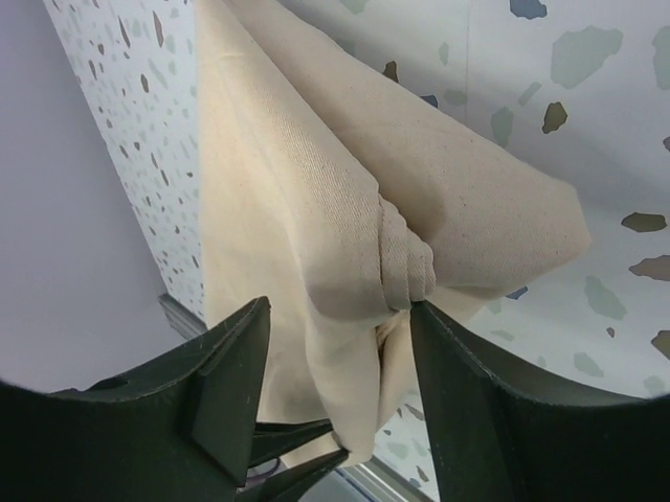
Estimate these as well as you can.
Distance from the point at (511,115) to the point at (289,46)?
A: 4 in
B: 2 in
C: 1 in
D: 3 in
A

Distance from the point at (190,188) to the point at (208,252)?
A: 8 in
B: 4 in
A

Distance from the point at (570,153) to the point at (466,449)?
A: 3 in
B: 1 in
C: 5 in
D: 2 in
C

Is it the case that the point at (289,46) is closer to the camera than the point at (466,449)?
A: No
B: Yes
A

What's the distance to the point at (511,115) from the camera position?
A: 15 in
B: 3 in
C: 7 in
C

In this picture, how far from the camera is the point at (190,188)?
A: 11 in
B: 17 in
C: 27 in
B

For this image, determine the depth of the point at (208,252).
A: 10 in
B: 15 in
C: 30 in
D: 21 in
A

